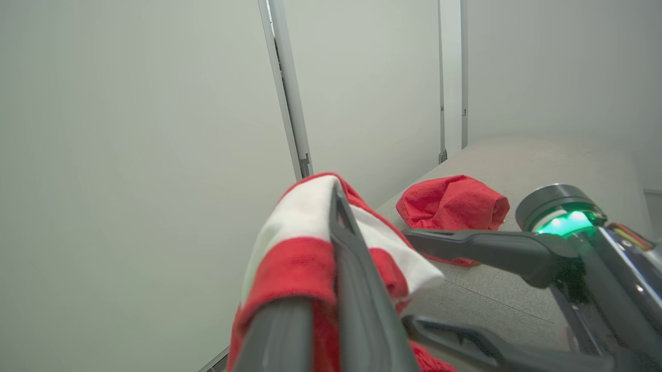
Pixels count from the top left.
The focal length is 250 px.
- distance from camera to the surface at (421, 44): 122.8 centimeters
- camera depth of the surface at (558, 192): 14.6 centimeters
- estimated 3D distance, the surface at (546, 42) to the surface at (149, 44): 138.5 centimeters
